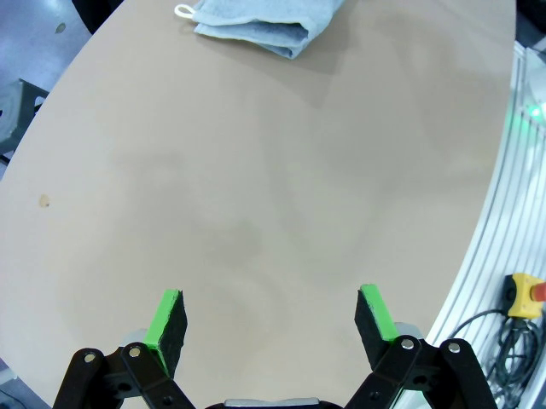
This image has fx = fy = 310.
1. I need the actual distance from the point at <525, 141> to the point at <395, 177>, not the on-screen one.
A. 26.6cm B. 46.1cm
B
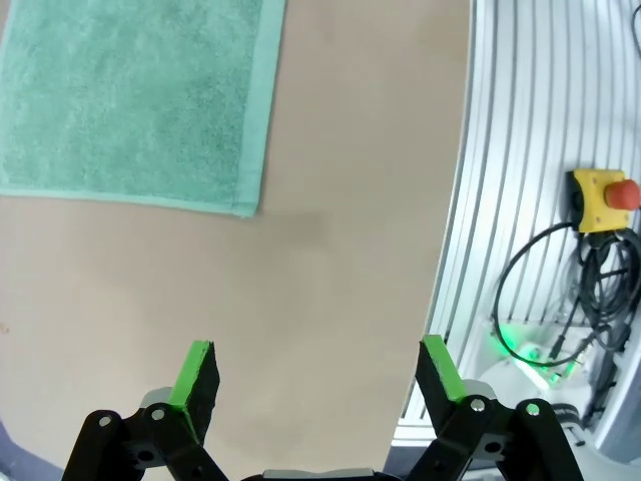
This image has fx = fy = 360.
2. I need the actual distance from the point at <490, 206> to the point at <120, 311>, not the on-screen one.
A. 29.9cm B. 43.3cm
B
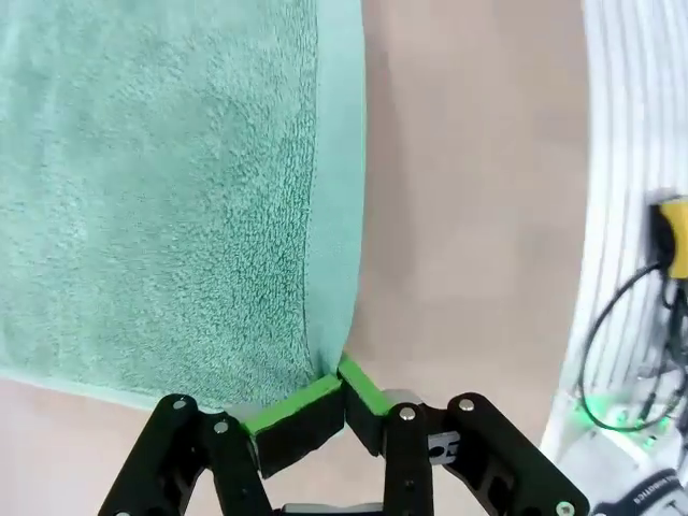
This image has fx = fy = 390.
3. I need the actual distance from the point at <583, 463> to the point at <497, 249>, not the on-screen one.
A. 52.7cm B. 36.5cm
B
